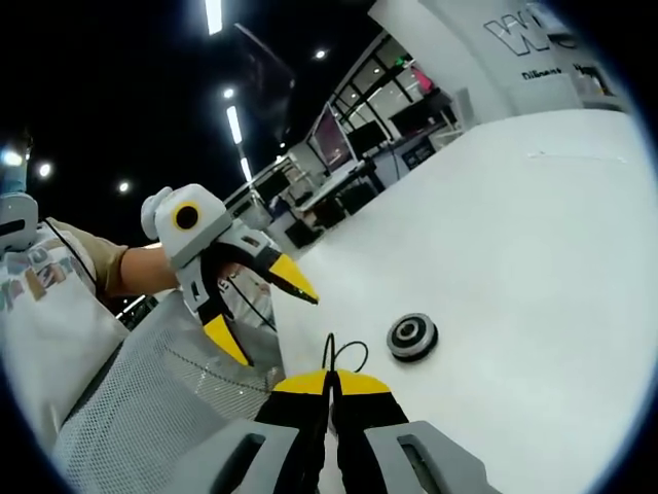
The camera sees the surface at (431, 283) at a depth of 21.7 centimeters.
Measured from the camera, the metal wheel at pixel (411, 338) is 15.5 centimeters away.
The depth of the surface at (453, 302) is 17.8 centimeters.
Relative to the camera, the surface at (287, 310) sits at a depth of 38.3 centimeters.
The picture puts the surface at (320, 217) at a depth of 350.7 centimeters.
